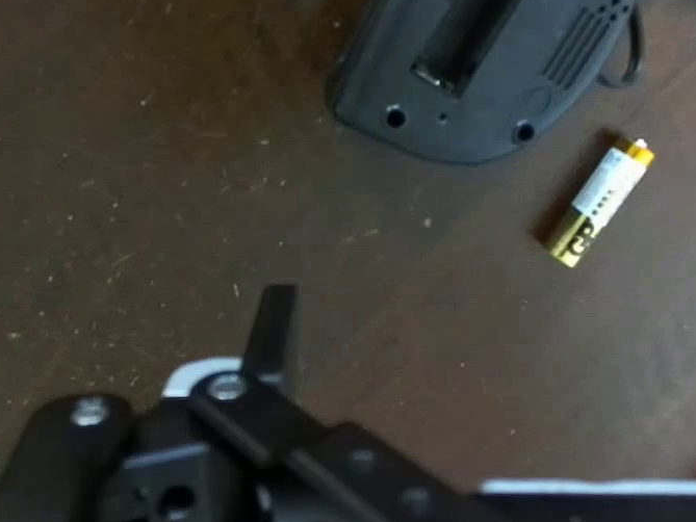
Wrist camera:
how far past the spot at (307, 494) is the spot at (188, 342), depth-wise Depth difference is 17.9 cm.
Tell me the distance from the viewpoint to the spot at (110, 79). Depth: 23.3 cm.
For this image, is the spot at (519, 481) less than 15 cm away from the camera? no
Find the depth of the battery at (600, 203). Approximately 26.3 cm.
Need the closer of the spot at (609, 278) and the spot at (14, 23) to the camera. That's the spot at (14, 23).
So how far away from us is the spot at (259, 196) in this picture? 25.4 cm or so.
